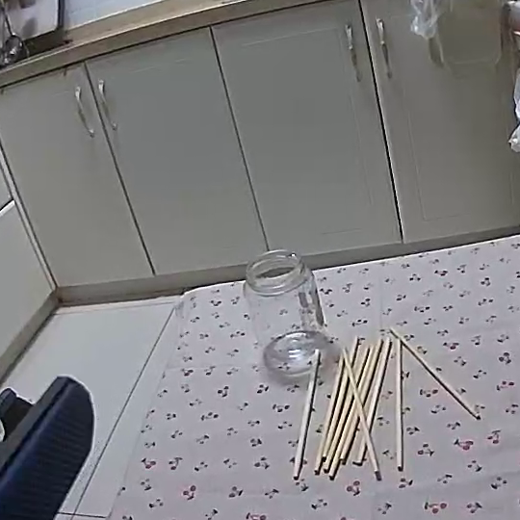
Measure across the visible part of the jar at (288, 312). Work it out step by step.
Real size ≈ 7.9 cm
Opposite edges: (252, 323), (319, 303)
Size in the image = √((319 - 252)² + (323 - 303)²) = 70 px
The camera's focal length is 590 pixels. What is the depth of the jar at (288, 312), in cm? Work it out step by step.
Distance = focal length × real size / size in the image = 590 × 7.9 / 70 = 66.6 cm
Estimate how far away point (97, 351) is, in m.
1.554
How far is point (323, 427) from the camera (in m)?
0.577
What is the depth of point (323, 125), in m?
1.496
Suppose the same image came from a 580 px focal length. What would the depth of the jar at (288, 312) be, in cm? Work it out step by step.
Distance = focal length × real size / size in the image = 580 × 7.9 / 70 = 65.5 cm
